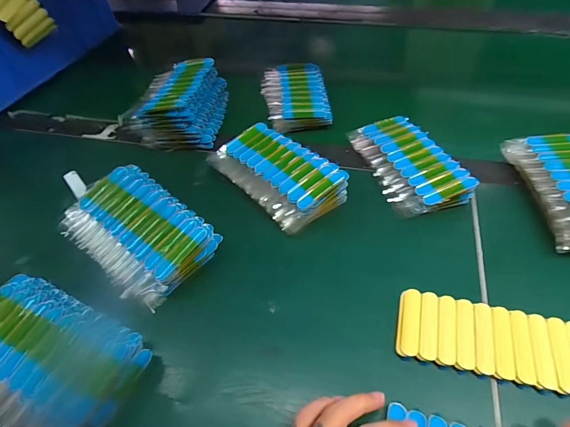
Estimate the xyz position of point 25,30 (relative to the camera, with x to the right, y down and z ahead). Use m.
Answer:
(-0.399, -0.285, 0.581)

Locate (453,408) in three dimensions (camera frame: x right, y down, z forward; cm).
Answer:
(13.2, 15.2, 27.1)

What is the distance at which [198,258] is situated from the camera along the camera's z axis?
363 millimetres

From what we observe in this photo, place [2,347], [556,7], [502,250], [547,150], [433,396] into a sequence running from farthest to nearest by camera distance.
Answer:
[556,7] → [547,150] → [502,250] → [2,347] → [433,396]

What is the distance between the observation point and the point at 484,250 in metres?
0.355

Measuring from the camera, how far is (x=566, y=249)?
12.93 inches

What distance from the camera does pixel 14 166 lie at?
63.5 centimetres

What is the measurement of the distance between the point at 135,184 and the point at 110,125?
0.196 meters

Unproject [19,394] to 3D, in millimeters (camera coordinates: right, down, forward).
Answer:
(-202, 139, 287)

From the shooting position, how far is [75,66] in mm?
668

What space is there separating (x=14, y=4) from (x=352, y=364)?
694 mm

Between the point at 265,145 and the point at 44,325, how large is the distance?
0.939 feet

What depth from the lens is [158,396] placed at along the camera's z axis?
0.987 ft

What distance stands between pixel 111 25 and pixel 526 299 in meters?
0.874

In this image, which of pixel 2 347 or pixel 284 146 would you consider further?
pixel 284 146

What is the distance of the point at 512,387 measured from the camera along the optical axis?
273mm

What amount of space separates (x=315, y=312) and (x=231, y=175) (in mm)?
200

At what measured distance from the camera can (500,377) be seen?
0.277 m

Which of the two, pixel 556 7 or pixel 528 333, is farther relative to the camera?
pixel 556 7

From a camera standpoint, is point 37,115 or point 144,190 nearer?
point 144,190

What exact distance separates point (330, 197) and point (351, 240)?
0.053 meters

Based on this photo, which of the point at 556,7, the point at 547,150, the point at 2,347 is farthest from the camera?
the point at 556,7

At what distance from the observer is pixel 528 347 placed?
0.287 meters
